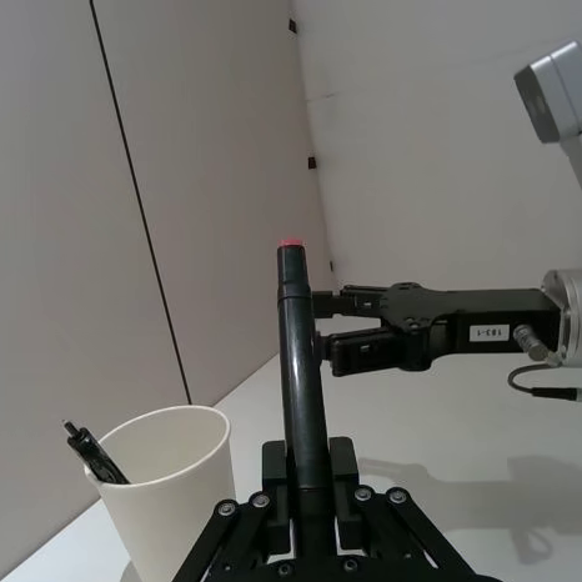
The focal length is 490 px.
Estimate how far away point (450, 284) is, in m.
0.76
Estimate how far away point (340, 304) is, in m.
0.35
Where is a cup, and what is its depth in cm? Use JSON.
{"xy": [171, 455], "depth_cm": 34.4}
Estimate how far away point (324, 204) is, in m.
0.83
